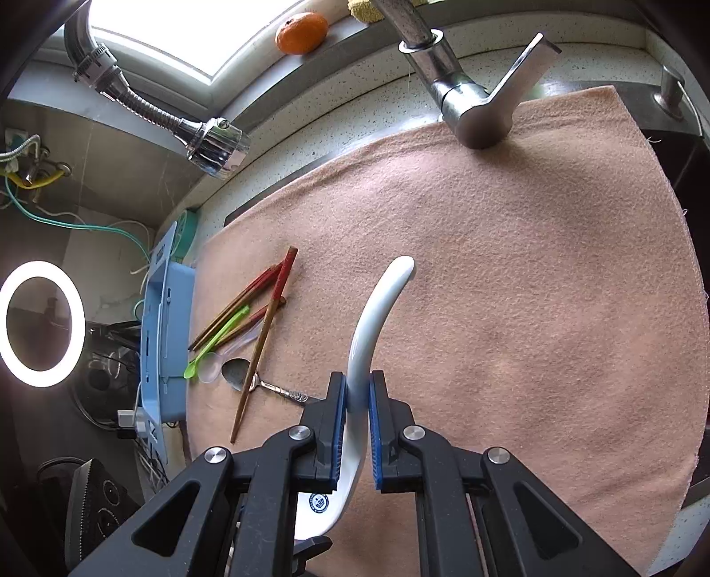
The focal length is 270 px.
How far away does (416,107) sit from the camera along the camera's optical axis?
0.234 meters

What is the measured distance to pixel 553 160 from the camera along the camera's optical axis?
11.6cm

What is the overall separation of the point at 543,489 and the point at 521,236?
0.411ft

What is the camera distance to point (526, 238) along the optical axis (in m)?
0.126

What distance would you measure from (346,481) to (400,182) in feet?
0.624

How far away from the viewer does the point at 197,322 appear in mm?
337

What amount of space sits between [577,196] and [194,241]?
62.1 centimetres

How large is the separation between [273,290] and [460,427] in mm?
177

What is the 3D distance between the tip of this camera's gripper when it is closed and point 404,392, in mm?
39

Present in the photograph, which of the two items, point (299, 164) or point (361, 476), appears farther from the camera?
point (299, 164)

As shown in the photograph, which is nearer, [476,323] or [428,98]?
[476,323]

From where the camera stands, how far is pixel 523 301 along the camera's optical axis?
0.123m

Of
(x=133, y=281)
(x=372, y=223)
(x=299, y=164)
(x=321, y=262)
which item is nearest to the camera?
(x=372, y=223)

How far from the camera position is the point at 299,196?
243mm

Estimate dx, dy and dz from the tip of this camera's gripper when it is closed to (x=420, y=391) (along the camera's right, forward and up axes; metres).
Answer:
(0.035, 0.020, -0.011)

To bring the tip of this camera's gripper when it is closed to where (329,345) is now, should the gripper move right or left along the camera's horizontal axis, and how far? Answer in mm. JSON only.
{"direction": "left", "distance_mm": 20}

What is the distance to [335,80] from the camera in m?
0.259

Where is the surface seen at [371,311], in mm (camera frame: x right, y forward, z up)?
(6, 107, -1)

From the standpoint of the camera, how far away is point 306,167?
31.2 cm

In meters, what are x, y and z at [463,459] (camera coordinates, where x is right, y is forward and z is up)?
(0.033, 0.072, -0.047)

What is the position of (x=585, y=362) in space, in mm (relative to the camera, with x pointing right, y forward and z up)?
(112, 98, -27)

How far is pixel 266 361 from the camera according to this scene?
23.8 centimetres

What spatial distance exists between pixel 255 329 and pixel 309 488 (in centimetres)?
20.3

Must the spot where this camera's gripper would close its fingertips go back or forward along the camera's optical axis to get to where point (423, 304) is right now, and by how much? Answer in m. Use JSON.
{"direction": "forward", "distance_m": 0.028}

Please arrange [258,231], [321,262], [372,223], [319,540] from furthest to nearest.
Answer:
[258,231] > [321,262] > [372,223] > [319,540]

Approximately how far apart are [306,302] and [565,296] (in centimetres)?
18.0
